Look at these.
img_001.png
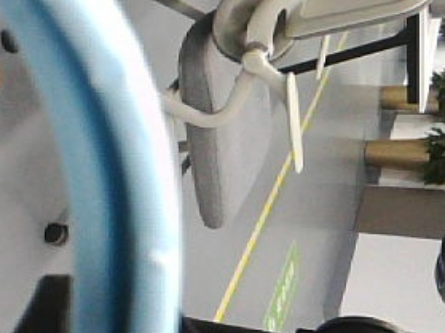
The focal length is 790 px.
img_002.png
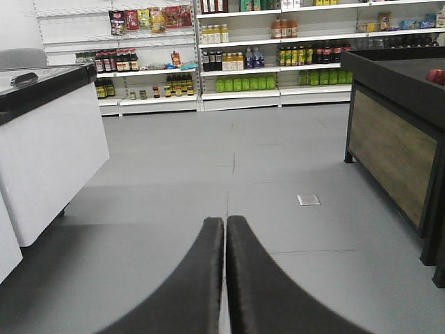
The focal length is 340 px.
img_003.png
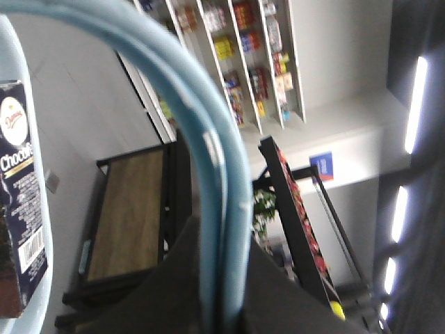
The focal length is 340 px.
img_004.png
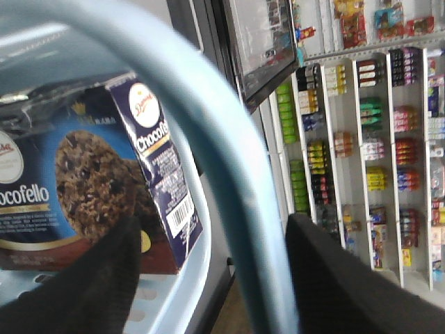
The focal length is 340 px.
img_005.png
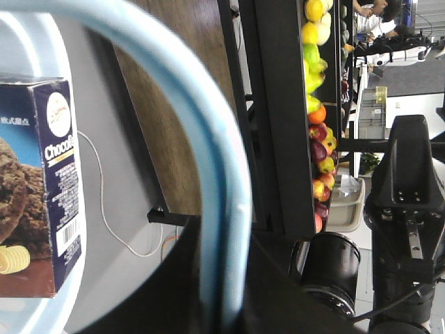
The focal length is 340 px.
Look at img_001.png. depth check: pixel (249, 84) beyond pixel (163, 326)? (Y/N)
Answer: Y
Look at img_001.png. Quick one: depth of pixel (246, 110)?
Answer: The depth is 1.87 meters.
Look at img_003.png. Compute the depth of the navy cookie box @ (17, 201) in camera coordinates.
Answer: Close to 0.24 meters.
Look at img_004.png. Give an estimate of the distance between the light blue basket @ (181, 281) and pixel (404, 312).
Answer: About 0.20 meters, straight-line.
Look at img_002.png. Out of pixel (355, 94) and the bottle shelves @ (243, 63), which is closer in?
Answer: Pixel (355, 94) is the nearer one.
